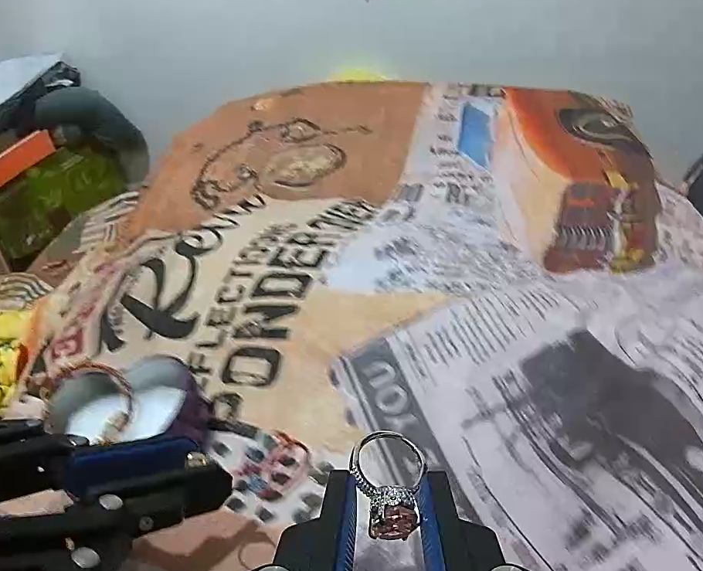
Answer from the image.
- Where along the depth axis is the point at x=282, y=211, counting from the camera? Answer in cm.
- About 46.9 cm
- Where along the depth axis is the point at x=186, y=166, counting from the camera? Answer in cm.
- About 69.6 cm
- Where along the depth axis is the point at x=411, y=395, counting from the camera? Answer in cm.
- About 24.6 cm
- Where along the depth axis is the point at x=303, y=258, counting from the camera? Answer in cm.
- About 34.5 cm
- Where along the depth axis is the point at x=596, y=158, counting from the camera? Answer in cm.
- About 55.0 cm
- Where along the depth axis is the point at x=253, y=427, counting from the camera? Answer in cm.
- About 24.9 cm
